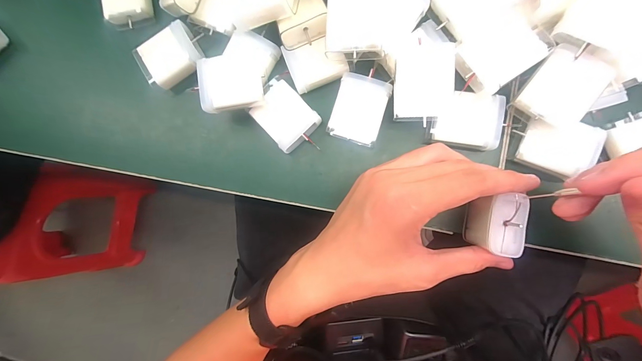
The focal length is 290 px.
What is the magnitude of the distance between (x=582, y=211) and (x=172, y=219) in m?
1.11

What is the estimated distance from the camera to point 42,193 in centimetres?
68.5

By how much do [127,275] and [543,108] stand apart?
1.24 metres

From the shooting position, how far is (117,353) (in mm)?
1097

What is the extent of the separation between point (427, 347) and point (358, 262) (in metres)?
0.20

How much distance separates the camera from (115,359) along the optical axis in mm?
1095

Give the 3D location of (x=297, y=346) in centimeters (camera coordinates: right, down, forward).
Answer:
(-3.0, 20.9, 35.8)

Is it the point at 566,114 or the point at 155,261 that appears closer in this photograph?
the point at 566,114

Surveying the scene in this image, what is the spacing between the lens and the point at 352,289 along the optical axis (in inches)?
7.70

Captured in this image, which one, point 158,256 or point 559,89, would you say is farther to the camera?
point 158,256

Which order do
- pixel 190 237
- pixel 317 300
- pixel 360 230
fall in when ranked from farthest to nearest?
pixel 190 237
pixel 317 300
pixel 360 230

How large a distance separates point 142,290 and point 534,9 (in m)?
1.28

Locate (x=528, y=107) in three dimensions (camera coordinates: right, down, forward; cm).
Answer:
(14.5, -5.1, 20.0)

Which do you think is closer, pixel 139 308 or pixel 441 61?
pixel 441 61

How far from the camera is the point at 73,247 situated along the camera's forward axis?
1.08 meters

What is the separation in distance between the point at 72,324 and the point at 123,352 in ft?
0.70

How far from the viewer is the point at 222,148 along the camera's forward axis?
261 millimetres

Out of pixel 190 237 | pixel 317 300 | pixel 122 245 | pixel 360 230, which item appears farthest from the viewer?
pixel 190 237

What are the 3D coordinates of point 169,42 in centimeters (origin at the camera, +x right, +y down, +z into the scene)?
(-13.0, -11.9, 24.5)

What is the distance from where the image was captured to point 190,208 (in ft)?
3.40

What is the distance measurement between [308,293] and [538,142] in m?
0.20

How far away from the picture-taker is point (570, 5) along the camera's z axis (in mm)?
189

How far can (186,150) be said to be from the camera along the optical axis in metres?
0.26
